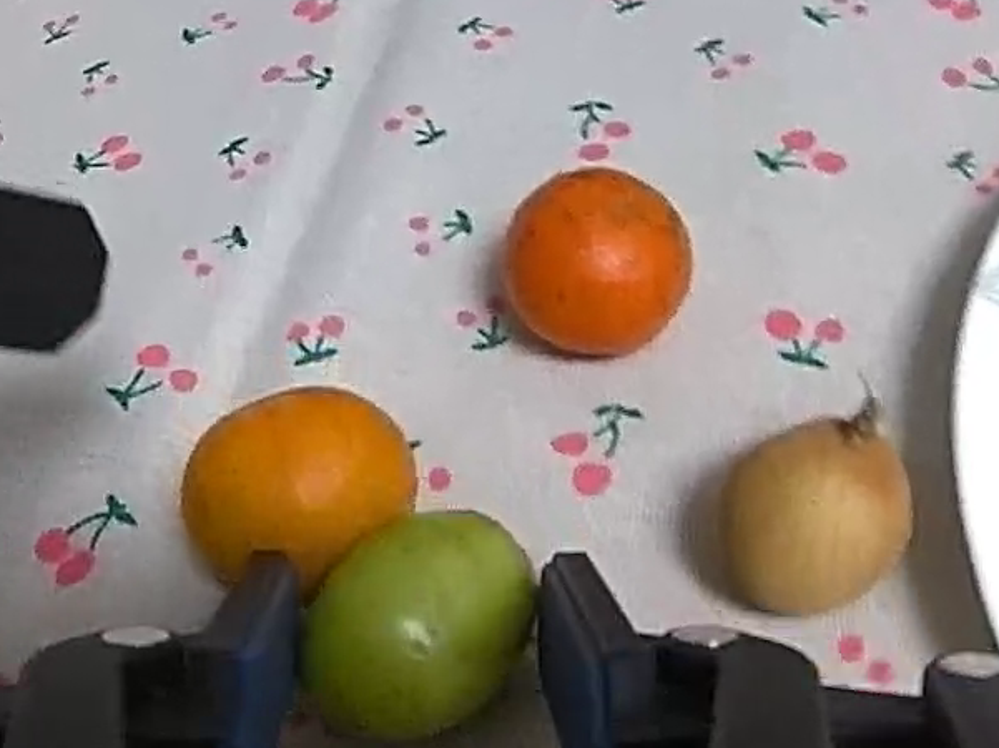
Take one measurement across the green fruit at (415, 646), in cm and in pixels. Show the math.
Actual span ≈ 2.8 cm
Edges: (407, 742), (428, 512)
Span in the image = √((428 − 407)² + (742 − 512)²) = 231 px
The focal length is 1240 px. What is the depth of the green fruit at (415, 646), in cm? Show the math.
Distance from the camera = focal length × actual span ÷ span in the image = 1240 × 2.8 ÷ 231 = 15.0 cm
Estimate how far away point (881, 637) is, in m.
0.164
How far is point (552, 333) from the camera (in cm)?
20.6
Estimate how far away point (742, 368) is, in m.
0.205
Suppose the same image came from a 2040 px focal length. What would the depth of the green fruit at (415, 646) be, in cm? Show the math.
Distance from the camera = focal length × actual span ÷ span in the image = 2040 × 2.8 ÷ 231 = 24.7 cm
